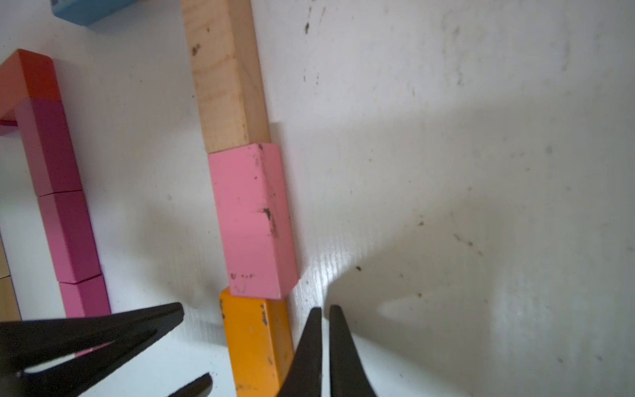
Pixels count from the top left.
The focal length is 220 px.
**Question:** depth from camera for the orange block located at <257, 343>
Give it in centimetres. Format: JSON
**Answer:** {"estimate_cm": 10.1}

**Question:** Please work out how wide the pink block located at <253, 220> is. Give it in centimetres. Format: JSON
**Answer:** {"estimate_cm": 3.1}

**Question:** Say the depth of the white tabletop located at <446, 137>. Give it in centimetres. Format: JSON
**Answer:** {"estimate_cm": 7.7}

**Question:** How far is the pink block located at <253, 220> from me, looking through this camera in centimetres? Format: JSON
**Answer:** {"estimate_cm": 9.1}

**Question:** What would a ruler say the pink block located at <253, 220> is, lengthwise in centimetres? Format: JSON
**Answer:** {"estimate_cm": 6.0}

